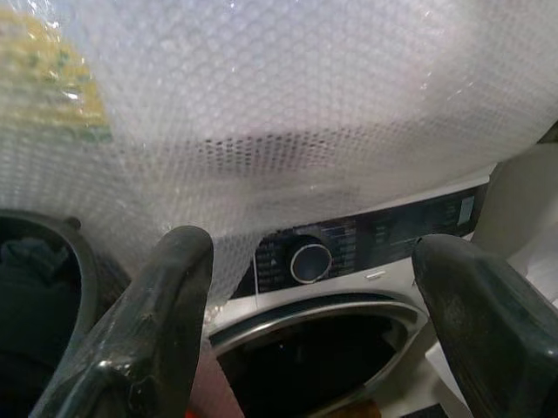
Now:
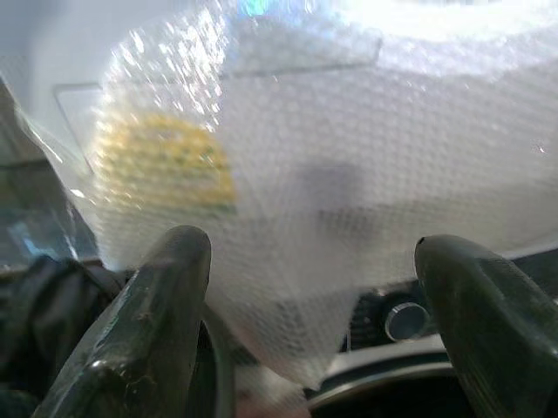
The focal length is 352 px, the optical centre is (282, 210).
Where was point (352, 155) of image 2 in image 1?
[232, 75]
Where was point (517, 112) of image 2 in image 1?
[399, 39]
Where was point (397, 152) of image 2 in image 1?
[280, 76]
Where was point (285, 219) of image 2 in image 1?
[167, 147]
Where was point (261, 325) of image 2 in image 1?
hidden
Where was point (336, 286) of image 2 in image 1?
[236, 225]
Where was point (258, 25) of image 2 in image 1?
out of view
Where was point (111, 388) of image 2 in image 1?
on the gripper
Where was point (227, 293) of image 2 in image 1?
[111, 229]
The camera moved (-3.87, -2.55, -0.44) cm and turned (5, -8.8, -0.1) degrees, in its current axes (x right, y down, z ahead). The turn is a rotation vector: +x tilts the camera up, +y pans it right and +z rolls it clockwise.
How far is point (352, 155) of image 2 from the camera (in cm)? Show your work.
Same point in image 1: (232, 75)
Lens distortion: small
With the camera's turn undone = (232, 75) rotated by (-5, 8.8, 0.1) degrees = (287, 110)
Shift in x = 287 − 352 = -65 px
Pixels from centre = 287 − 282 = 5 px
Depth = (focal length × move right − pixels from centre × move ahead) ÷ shift = (352 × (-3.87) − 5 × (-0.44)) ÷ (-65) = (-1362.24 − (-2.2)) ÷ (-65) = -1360.04 ÷ (-65) = 20.9 cm
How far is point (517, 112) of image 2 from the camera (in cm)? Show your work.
Same point in image 1: (399, 39)
Lens distortion: small
With the camera's turn undone = (399, 39) rotated by (-5, 8.8, 0.1) degrees = (457, 66)
Shift in x = 457 − 517 = -60 px
Pixels from centre = 457 − 282 = 175 px
Depth = (focal length × move right − pixels from centre × move ahead) ÷ shift = (352 × (-3.87) − 175 × (-0.44)) ÷ (-60) = (-1362.24 − (-77)) ÷ (-60) = -1285.24 ÷ (-60) = 21.4 cm
